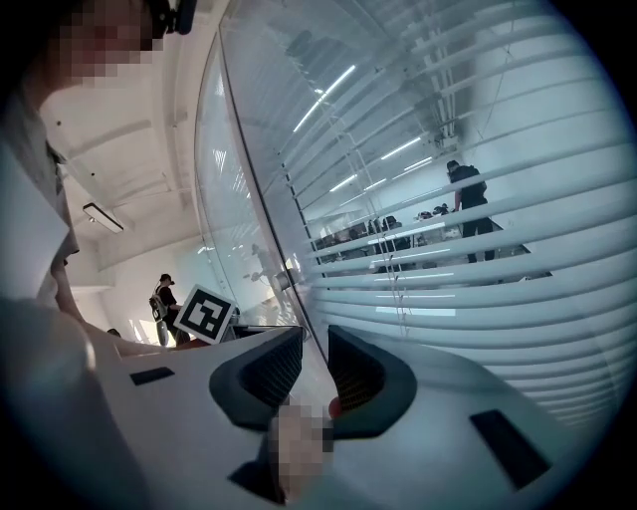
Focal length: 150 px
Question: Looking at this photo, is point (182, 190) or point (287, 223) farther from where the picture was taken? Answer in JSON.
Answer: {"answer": "point (182, 190)"}

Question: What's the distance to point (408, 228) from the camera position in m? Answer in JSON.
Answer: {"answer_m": 0.120}

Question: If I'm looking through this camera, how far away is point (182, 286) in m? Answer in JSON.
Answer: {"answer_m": 3.134}

